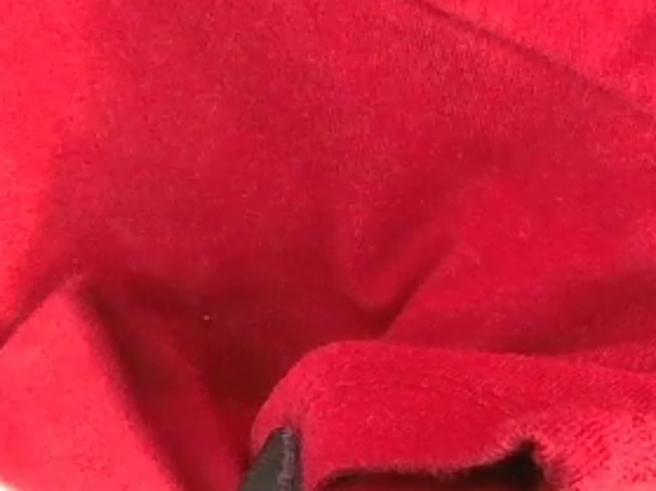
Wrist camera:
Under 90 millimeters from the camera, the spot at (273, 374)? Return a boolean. false
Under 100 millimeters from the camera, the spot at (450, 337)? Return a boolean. false
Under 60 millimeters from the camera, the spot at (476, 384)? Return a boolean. false
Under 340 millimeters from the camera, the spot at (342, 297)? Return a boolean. true
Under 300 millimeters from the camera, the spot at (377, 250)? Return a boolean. true
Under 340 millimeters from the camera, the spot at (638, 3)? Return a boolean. true
